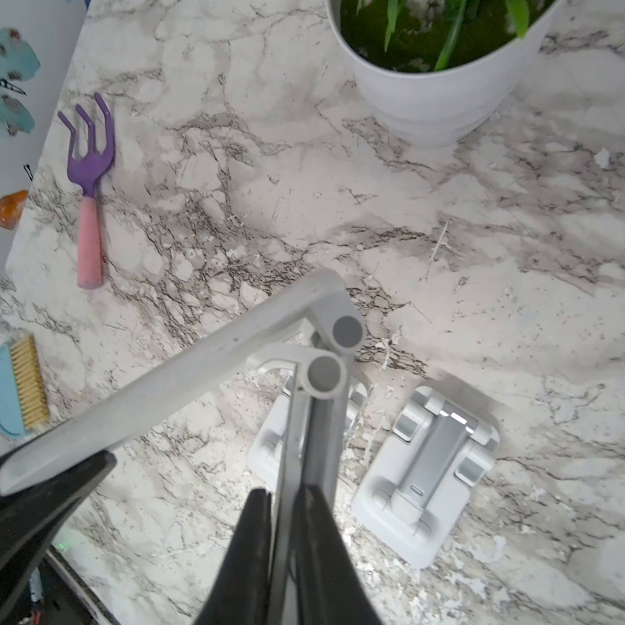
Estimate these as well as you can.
Straight-line range from the fingertips to the hinge at pixel (324, 373): 3.8 centimeters.
